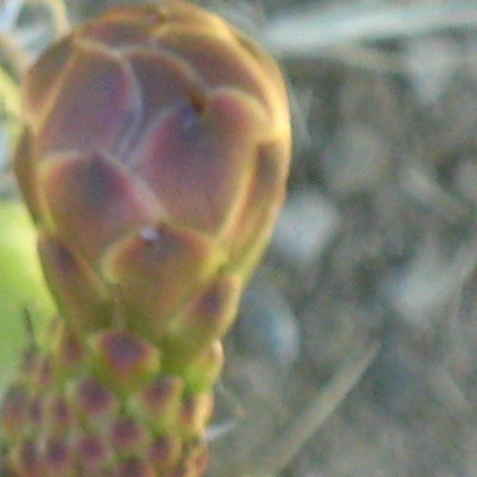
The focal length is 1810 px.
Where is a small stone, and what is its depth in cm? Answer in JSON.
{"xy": [268, 324], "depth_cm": 22.3}
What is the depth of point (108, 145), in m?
0.111
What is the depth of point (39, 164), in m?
0.113
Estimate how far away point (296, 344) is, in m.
0.224
